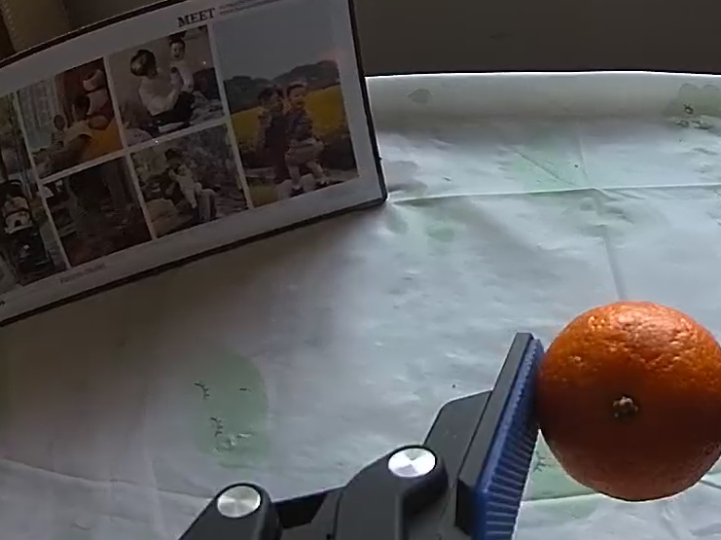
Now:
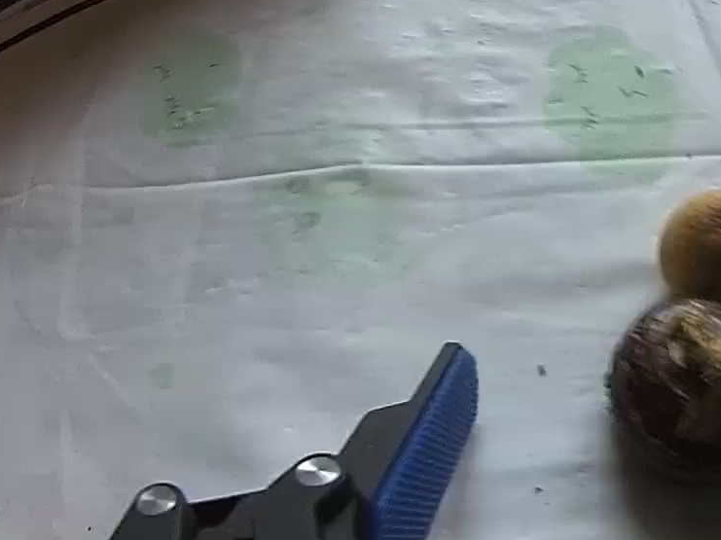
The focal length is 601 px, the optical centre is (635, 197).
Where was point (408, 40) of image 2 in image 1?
[398, 384]
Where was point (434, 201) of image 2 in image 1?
hidden
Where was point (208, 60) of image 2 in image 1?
[239, 384]
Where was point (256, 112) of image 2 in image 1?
[287, 445]
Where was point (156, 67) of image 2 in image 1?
[195, 381]
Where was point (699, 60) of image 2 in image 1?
hidden
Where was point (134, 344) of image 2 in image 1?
out of view
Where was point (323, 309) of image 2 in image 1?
out of view
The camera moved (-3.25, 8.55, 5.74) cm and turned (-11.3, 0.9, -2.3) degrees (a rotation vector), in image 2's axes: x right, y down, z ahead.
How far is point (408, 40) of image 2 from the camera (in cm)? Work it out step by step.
Match in image 1: (398, 384)
Lens distortion: too large to triangulate
Depth ≈ 19.9 cm
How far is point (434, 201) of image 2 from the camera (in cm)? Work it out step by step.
Match in image 1: hidden, so can't triangulate
Depth ≈ 15.7 cm
